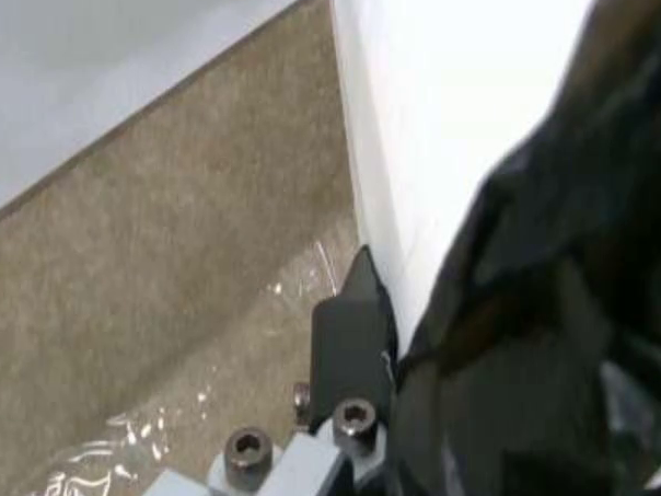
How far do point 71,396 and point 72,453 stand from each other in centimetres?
3.1

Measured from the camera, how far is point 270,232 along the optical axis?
0.451 meters

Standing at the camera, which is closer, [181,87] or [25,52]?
[25,52]

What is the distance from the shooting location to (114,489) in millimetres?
365

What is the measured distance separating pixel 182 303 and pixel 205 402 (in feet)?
0.203

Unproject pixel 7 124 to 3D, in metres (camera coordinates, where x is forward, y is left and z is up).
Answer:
(0.339, 0.202, 0.058)

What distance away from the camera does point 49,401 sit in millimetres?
378

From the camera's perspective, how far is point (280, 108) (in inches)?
19.24

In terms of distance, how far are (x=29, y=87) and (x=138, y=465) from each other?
7.86 inches

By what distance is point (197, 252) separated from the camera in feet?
1.427

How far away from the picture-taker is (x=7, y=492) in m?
0.352

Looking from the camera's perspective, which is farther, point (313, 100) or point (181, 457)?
point (313, 100)

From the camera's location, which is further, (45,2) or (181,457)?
(181,457)

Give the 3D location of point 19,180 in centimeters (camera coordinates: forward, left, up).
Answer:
(38.1, 21.9, 3.6)

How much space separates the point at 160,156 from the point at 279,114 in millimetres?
108

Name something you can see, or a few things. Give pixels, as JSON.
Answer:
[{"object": "black liner", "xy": [644, 223]}]

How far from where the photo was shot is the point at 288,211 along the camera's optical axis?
0.460m

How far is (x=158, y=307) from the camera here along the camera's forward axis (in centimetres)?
41.5
